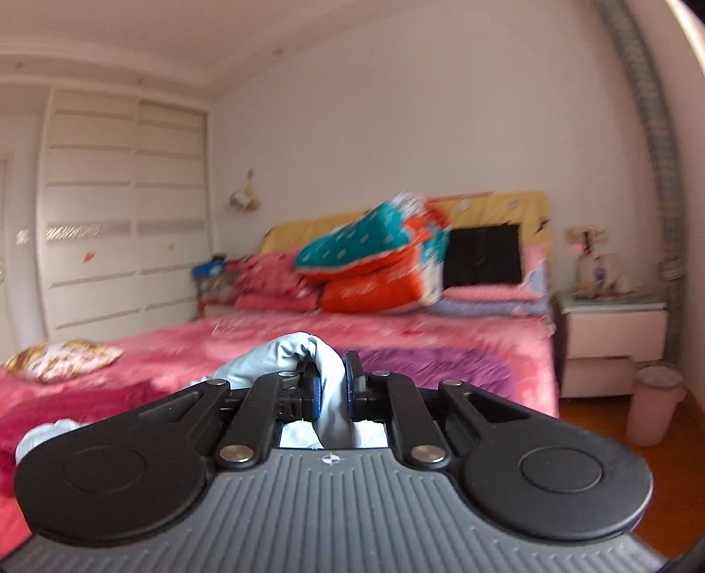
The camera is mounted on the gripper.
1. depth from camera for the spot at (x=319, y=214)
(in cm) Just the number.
232
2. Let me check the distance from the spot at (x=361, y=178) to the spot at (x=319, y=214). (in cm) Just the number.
41
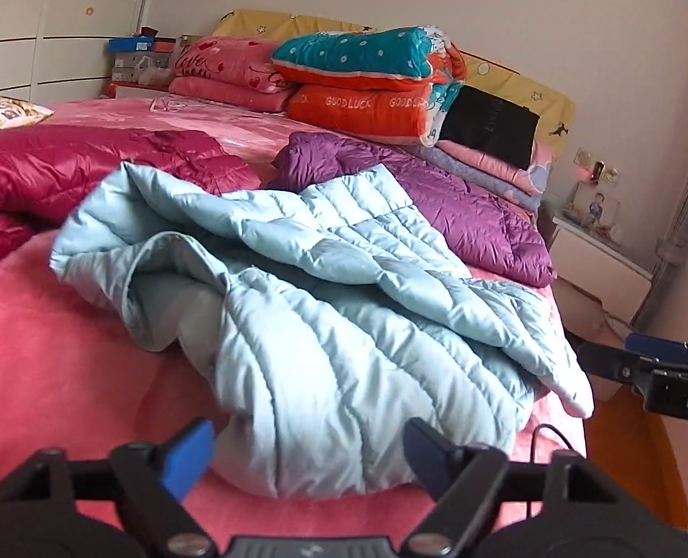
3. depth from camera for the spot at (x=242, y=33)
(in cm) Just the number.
199
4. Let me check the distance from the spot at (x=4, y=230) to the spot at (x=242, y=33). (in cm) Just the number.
221
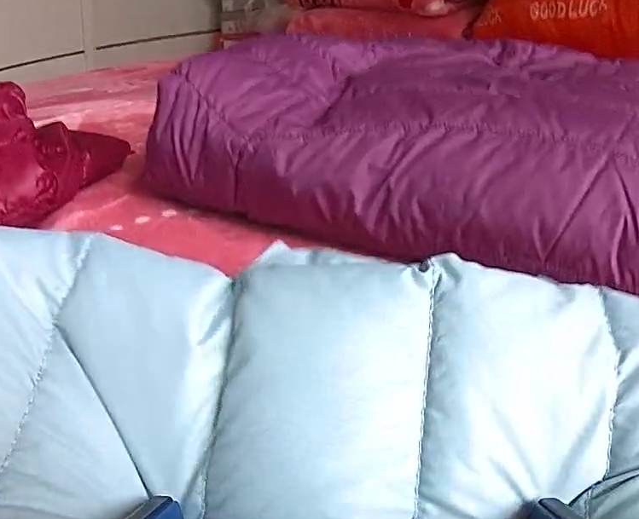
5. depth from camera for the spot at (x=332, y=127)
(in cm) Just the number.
33
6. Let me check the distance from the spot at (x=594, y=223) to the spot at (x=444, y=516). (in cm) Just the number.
18
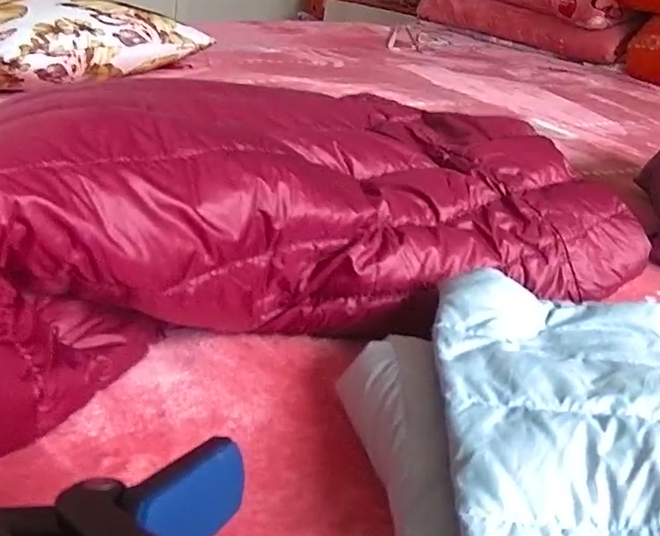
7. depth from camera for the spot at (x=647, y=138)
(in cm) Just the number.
85
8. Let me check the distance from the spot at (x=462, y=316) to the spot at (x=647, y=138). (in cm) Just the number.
73
